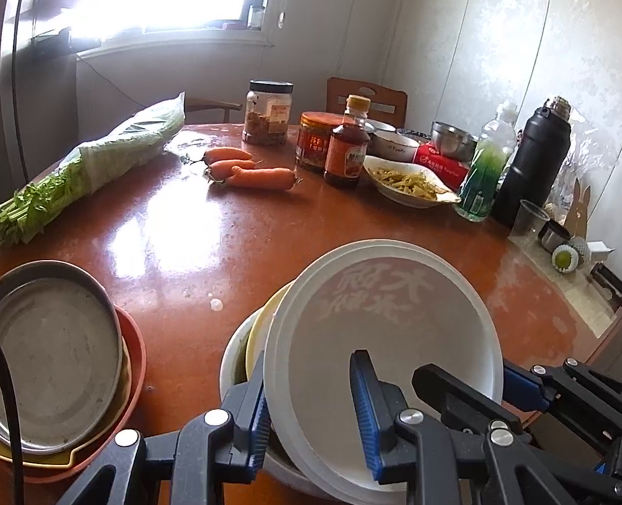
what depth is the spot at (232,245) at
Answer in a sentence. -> Looking through the camera, the spot at (232,245) is about 32.5 centimeters away.
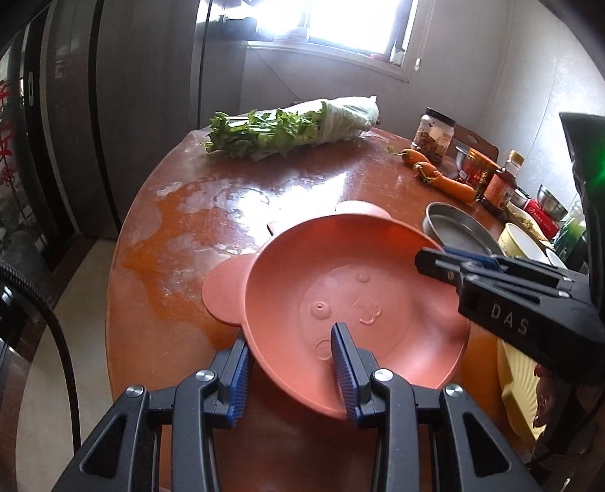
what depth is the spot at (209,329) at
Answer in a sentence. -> Looking through the camera, the spot at (209,329) is about 12.6 centimeters away.
